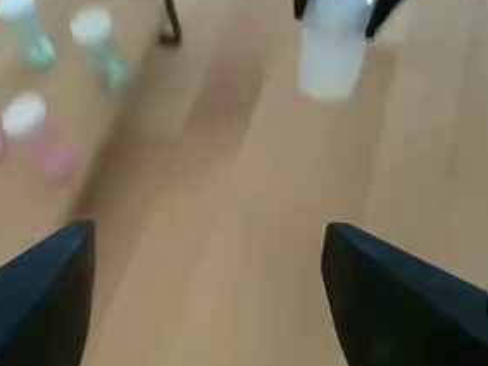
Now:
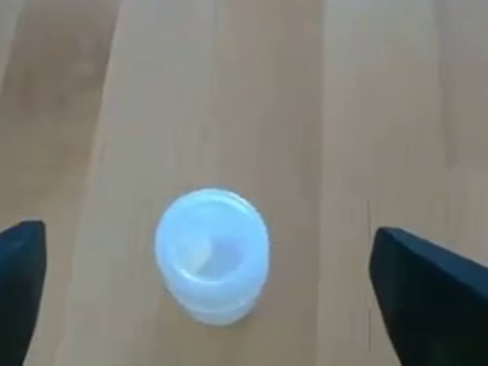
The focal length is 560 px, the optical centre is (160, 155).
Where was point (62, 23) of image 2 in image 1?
[234, 74]
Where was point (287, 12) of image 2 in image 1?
[368, 92]
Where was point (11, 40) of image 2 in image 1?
[202, 78]
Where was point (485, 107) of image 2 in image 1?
[474, 165]
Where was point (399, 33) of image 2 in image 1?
[433, 115]
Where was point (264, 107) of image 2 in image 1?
[344, 142]
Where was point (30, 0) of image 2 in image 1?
[216, 58]
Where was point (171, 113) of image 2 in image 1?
[289, 135]
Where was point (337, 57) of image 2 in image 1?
[392, 122]
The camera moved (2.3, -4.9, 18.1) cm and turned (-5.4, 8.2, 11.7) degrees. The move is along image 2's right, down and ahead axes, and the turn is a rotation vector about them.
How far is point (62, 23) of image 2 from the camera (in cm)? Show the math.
Same point in image 1: (234, 74)
Lens distortion: small
Corrected for the turn = (234, 74) rotated by (5.4, -8.2, -11.7) degrees = (131, 15)
Disparity in x = 131 - 62 = 69 px
Pixels from centre = 131 - 160 = -29 px
Depth = (focal length * move right - pixels from centre * move ahead) / disparity = (560 * 2.3 - (-29) * 18.1) / 69 = (1288 - (-524.9)) / 69 = 1812.9 / 69 = 26.3 cm
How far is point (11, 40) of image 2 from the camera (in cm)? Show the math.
Same point in image 1: (202, 78)
Lens distortion: small
Corrected for the turn = (202, 78) rotated by (5.4, -8.2, -11.7) degrees = (100, 25)
Disparity in x = 100 - 11 = 89 px
Pixels from centre = 100 - 160 = -60 px
Depth = (focal length * move right - pixels from centre * move ahead) / disparity = (560 * 2.3 - (-60) * 18.1) / 89 = (1288 - (-1086)) / 89 = 2374 / 89 = 26.7 cm
